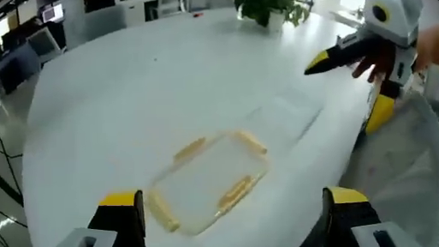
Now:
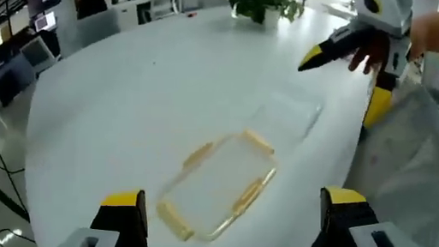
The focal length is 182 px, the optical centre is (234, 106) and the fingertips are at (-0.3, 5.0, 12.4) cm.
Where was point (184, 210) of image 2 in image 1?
[173, 203]
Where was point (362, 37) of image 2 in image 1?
[369, 45]
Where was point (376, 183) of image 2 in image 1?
[373, 190]
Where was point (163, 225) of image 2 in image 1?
[150, 217]
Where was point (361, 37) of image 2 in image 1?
[368, 45]
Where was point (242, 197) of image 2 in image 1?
[229, 194]
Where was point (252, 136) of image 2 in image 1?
[246, 137]
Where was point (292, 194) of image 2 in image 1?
[281, 194]
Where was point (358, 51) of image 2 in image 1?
[364, 59]
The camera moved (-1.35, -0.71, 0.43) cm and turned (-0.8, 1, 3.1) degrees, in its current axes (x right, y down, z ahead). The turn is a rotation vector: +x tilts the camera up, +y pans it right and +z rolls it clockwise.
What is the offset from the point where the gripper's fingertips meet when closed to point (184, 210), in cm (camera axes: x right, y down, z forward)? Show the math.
Same point in image 1: (173, 203)
Lens distortion: too large to triangulate
Depth ≈ 21.7 cm
Right of the camera ≈ -6.9 cm
Down from the camera ≈ 14.5 cm
From the fingertips = (right, down, depth) - fingertips = (-6.9, 14.5, 21.7) - (-0.3, 5.0, 12.4) = (-6.6, 9.5, 9.3) cm
Between the fingers? no
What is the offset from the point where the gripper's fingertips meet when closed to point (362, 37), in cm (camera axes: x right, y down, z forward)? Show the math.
Same point in image 1: (369, 45)
Lens distortion: too large to triangulate
Depth ≈ 19.9 cm
Right of the camera ≈ 18.3 cm
Down from the camera ≈ -9.8 cm
From the fingertips = (right, down, depth) - fingertips = (18.3, -9.8, 19.9) - (-0.3, 5.0, 12.4) = (18.6, -14.8, 7.5) cm
Between the fingers? no
